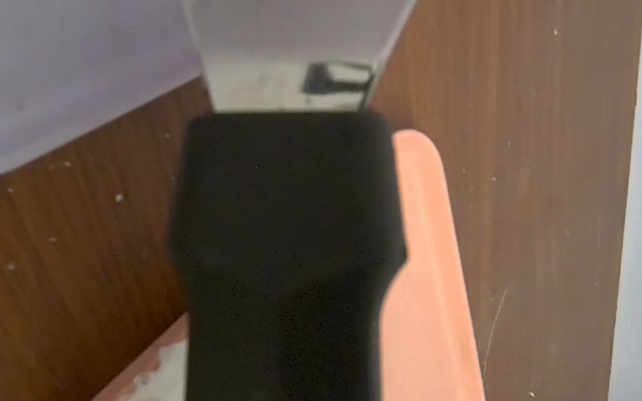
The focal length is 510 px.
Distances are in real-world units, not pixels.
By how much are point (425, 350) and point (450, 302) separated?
3.0 cm

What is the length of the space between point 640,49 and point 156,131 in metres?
0.514

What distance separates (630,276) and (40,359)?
622 mm

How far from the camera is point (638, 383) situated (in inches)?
25.60

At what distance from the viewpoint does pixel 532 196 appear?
15.74 inches

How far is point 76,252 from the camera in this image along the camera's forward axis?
14.9cm

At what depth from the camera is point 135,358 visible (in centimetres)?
17.0

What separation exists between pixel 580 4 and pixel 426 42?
199mm

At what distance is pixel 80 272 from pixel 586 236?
18.56 inches

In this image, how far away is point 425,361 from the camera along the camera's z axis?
1.021 feet

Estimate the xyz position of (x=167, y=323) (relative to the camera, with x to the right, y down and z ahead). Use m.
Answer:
(-0.056, 0.042, 0.179)

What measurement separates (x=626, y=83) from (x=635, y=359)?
306 millimetres

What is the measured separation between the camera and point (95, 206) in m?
0.153

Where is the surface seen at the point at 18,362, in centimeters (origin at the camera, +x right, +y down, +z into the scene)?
(-8.9, 4.4, 13.9)

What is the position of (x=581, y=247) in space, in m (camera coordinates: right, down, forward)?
(0.229, 0.040, 0.500)

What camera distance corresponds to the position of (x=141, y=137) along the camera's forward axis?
16.3cm

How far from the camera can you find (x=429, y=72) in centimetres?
27.3

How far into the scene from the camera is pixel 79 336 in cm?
15.3
